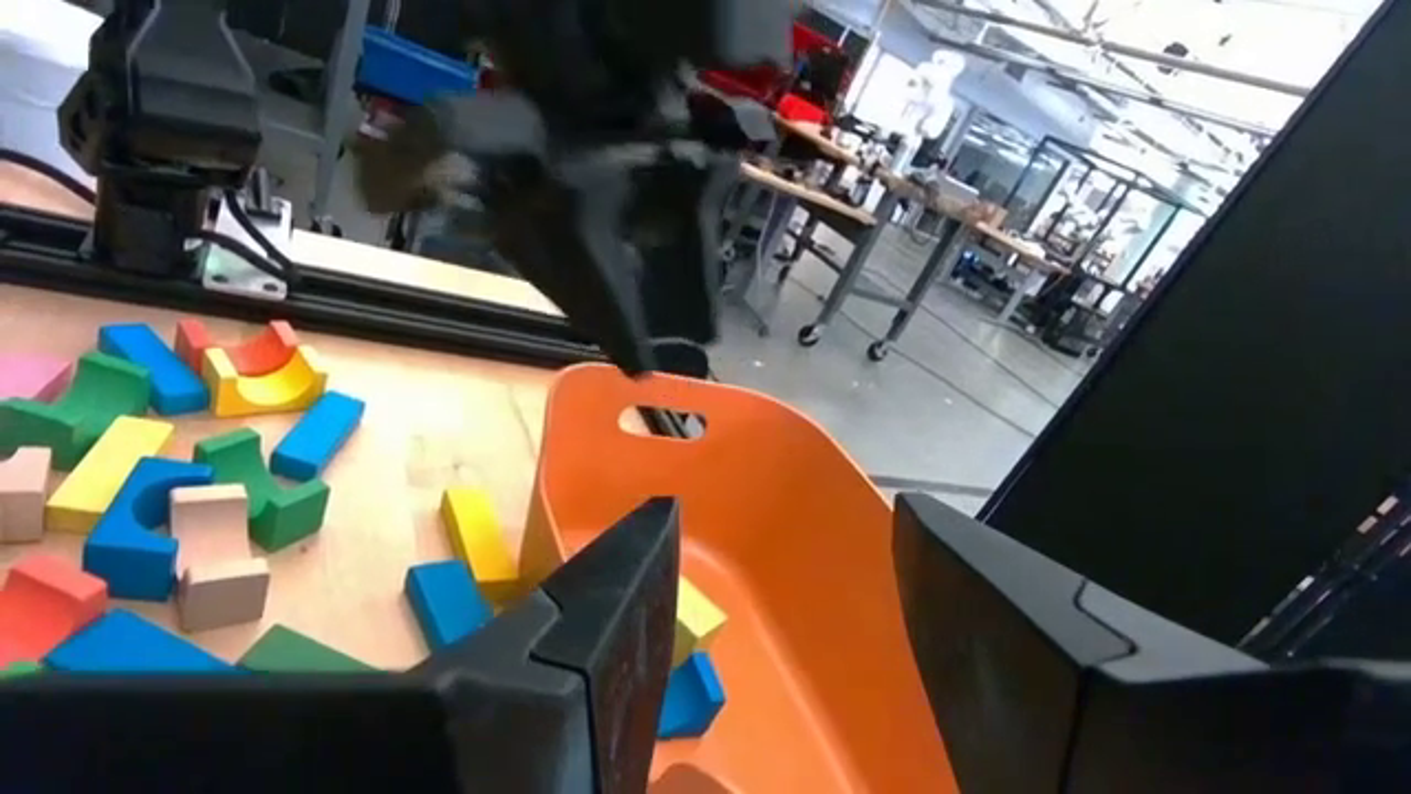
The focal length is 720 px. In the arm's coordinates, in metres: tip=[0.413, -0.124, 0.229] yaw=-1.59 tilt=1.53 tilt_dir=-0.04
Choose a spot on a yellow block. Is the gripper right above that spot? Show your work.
Yellow block: pixel (135, 437)
Where the gripper would land: below the picture
Offset right in the picture ≈ -0.236 m
Offset up in the picture ≈ 0.217 m
Picture right, in the arm's axes = (cos(yaw), sin(yaw)) = (cos(-1.59), sin(-1.59)) = (-0.019, -1.000)
Picture up, in the arm's axes = (-sin(yaw), cos(yaw)) = (1.000, -0.019)
Move = offset right × picture right + offset up × picture up = -0.236 × (-0.019, -1.000) + 0.217 × (1.000, -0.019) = (0.221, 0.232) m
Target = tip + move = (0.413, -0.124) + (0.221, 0.232) = (0.634, 0.108) m
Distance to move = √(0.221² + 0.232²) = 0.320 m
Lined up (within 0.02 m)? 0.320 ≥ 0.02, so no
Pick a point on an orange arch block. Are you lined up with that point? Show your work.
Orange arch block: pixel (287, 389)
Where the gripper would land: below the picture
Offset right in the picture ≈ -0.211 m
Offset up in the picture ≈ 0.309 m
Picture right, in the arm's axes = (cos(yaw), sin(yaw)) = (cos(-1.59), sin(-1.59)) = (-0.019, -1.000)
Picture up, in the arm's axes = (-sin(yaw), cos(yaw)) = (1.000, -0.019)
Move = offset right × picture right + offset up × picture up = -0.211 × (-0.019, -1.000) + 0.309 × (1.000, -0.019) = (0.313, 0.205) m
Target = tip + move = (0.413, -0.124) + (0.313, 0.205) = (0.726, 0.081) m
Distance to move = √(0.313² + 0.205²) = 0.374 m
Lined up (within 0.02 m)? 0.374 ≥ 0.02, so no
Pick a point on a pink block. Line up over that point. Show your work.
Pink block: pixel (31, 373)
Where the gripper would land: below the picture
Offset right in the picture ≈ -0.301 m
Offset up in the picture ≈ 0.238 m
Picture right, in the arm's axes = (cos(yaw), sin(yaw)) = (cos(-1.59), sin(-1.59)) = (-0.019, -1.000)
Picture up, in the arm's axes = (-sin(yaw), cos(yaw)) = (1.000, -0.019)
Move = offset right × picture right + offset up × picture up = -0.301 × (-0.019, -1.000) + 0.238 × (1.000, -0.019) = (0.244, 0.296) m
Target = tip + move = (0.413, -0.124) + (0.244, 0.296) = (0.657, 0.172) m
Distance to move = √(0.244² + 0.296²) = 0.384 m
Lined up already (within 0.02 m)? 0.384 ≥ 0.02, so no
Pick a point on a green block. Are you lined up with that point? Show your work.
Green block: pixel (287, 508)
Where the gripper would land: below the picture
Offset right in the picture ≈ -0.153 m
Offset up in the picture ≈ 0.200 m
Picture right, in the arm's axes = (cos(yaw), sin(yaw)) = (cos(-1.59), sin(-1.59)) = (-0.019, -1.000)
Picture up, in the arm's axes = (-sin(yaw), cos(yaw)) = (1.000, -0.019)
Move = offset right × picture right + offset up × picture up = -0.153 × (-0.019, -1.000) + 0.200 × (1.000, -0.019) = (0.203, 0.149) m
Target = tip + move = (0.413, -0.124) + (0.203, 0.149) = (0.616, 0.025) m
Distance to move = √(0.203² + 0.149²) = 0.252 m
Lined up (within 0.02 m)? 0.252 ≥ 0.02, so no
